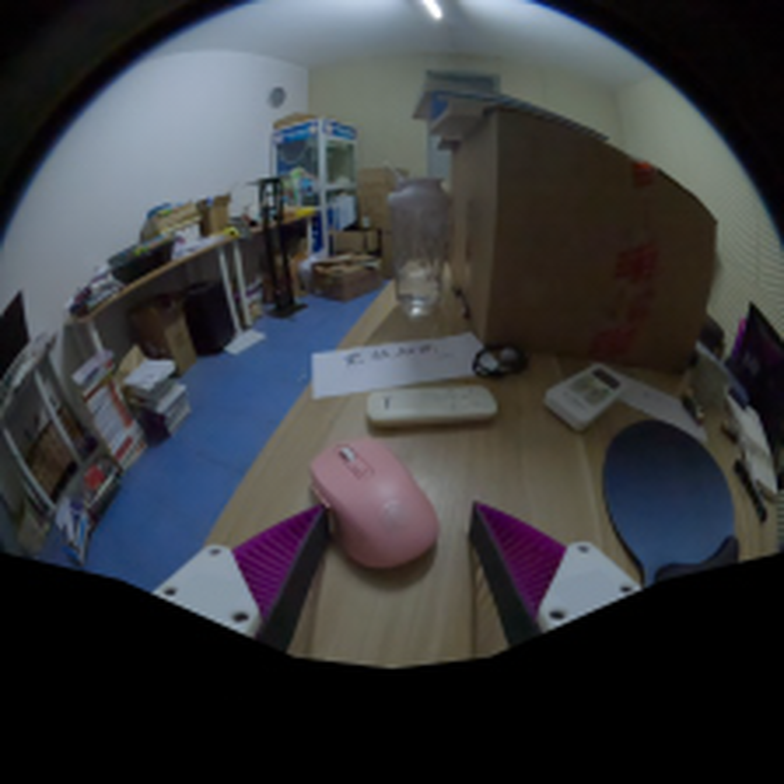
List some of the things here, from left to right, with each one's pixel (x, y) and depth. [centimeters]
large cardboard box: [159, 323]; 143.7 cm
stack of books: [159, 400]; 116.6 cm
large cardboard box: [183, 215]; 149.6 cm
large cardboard box: [215, 215]; 172.0 cm
metal shelving unit: [316, 159]; 239.6 cm
large cardboard box: [341, 278]; 237.5 cm
large cardboard box: [362, 239]; 272.1 cm
large cardboard box: [376, 187]; 254.1 cm
pink computer mouse: [383, 516]; 16.8 cm
white paper strip: [383, 365]; 35.8 cm
clear glass vase: [418, 208]; 37.0 cm
white remote control: [446, 404]; 28.1 cm
white remote control: [593, 390]; 28.6 cm

